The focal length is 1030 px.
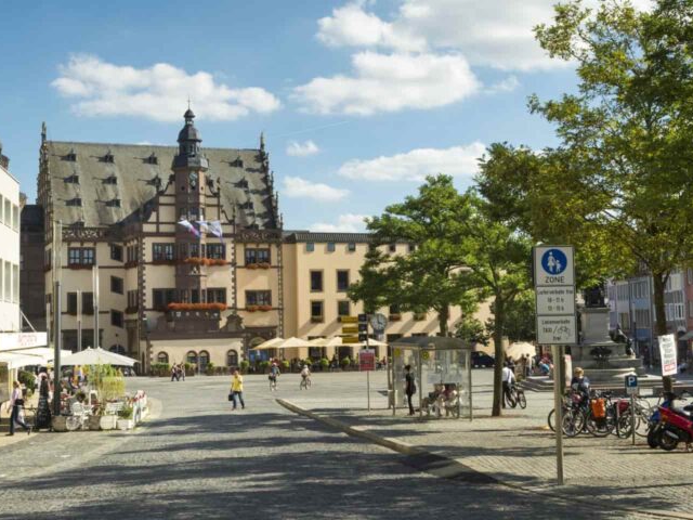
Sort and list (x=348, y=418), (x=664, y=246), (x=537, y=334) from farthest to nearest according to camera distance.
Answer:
1. (x=348, y=418)
2. (x=664, y=246)
3. (x=537, y=334)

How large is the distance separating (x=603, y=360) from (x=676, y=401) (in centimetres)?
422

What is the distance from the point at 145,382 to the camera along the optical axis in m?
73.2

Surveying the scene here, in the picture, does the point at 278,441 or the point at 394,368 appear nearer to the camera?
the point at 278,441

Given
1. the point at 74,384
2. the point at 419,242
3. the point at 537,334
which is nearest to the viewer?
the point at 537,334

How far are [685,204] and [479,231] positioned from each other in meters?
14.6

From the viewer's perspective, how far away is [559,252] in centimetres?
1517

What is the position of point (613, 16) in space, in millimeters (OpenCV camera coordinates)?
(5827, -5305, 22388)

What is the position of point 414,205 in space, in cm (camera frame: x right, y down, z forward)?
(250, -202, 3802)

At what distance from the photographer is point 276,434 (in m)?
26.4

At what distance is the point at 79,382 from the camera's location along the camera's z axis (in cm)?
4738

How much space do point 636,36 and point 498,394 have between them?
12.4m

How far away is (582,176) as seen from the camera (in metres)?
23.0

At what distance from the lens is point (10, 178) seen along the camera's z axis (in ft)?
149

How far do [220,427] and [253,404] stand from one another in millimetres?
13756

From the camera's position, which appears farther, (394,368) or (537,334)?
(394,368)

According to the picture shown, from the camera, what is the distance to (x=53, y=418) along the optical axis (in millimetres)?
31859

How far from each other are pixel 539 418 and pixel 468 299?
5.13 meters

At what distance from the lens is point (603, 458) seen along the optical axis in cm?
1871

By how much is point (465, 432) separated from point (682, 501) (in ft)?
40.8

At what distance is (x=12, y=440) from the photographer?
1103 inches

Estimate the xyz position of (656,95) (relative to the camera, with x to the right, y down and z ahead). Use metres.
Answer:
(4.95, -2.62, 16.34)
